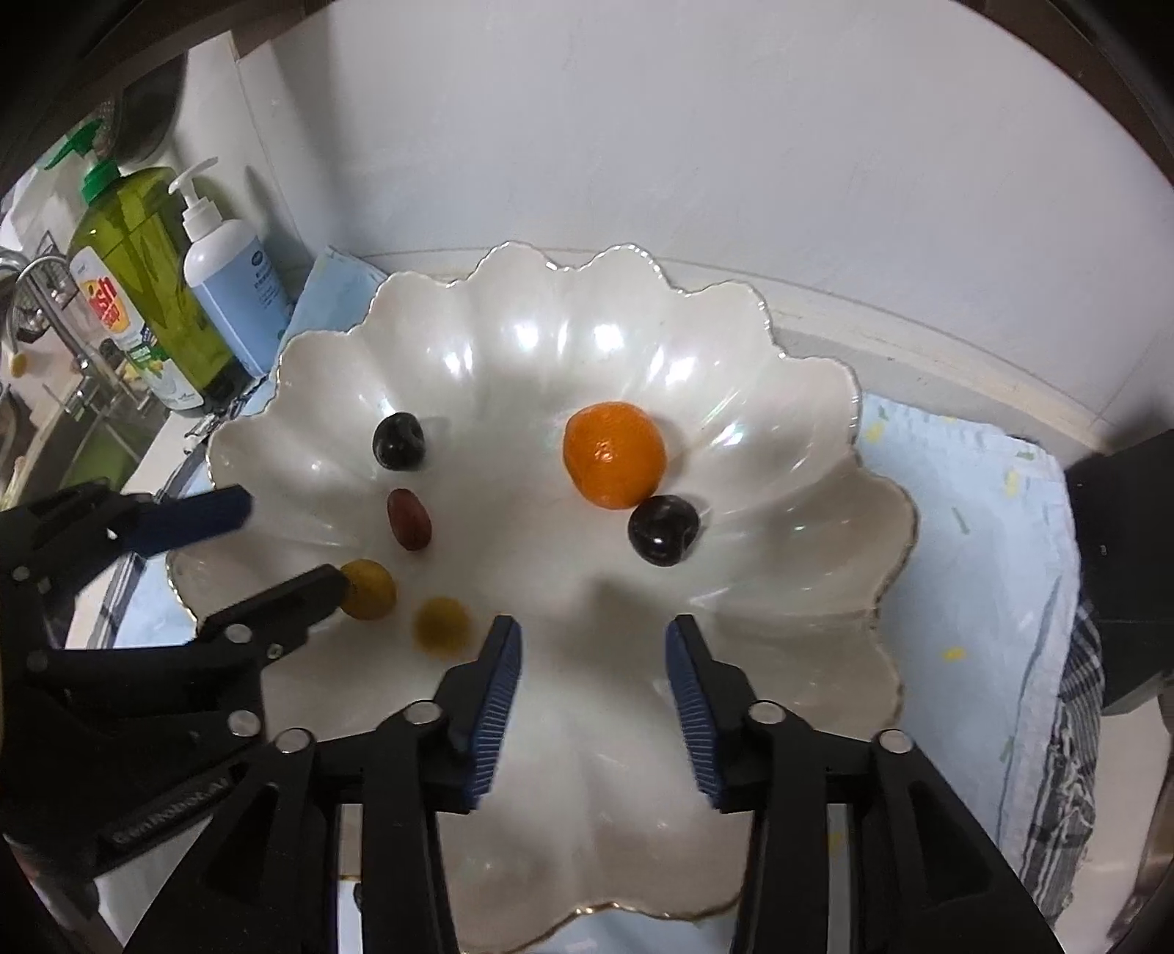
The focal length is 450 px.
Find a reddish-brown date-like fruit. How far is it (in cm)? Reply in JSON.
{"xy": [409, 519], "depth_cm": 18.6}
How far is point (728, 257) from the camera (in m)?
0.20
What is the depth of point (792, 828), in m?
0.05
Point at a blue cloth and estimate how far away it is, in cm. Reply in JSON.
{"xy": [976, 514], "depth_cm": 17.9}
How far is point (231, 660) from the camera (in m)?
0.08
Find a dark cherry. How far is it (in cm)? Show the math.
Position in the image: (662, 530)
Endpoints: (644, 559), (681, 498)
Size in pixels = √((681 - 644)² + (559 - 498)²) = 71 px
True size ≈ 2.8 cm
Distance = focal length · true size / size in pixels = 450 · 2.8 / 71 = 17.7 cm
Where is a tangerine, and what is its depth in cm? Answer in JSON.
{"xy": [615, 456], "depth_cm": 17.2}
